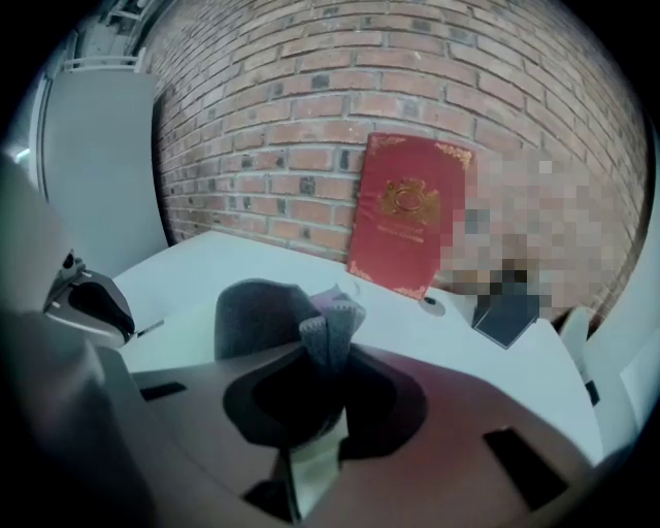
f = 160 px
Q1. What's the camera's distance to the spot at x=202, y=193?
A1. 436 mm.

Q2. Looking at this photo, is the spot at x=467, y=251 farther from the camera than the spot at x=366, y=324?
A2. Yes.

Q3. what depth is the spot at x=319, y=177 at
A3. 314 mm.

Q4. If I'm looking through this camera, how far away is the spot at x=337, y=135?
A4. 260 mm.

Q5. How far is the spot at x=426, y=318 from the spot at x=319, y=177?
A5. 356 mm.

Q6. Estimate the camera's range to the spot at x=459, y=335.
A6. 213 mm.

Q7. How much distance separates the camera from the spot at x=426, y=318?
A7. 248 mm.

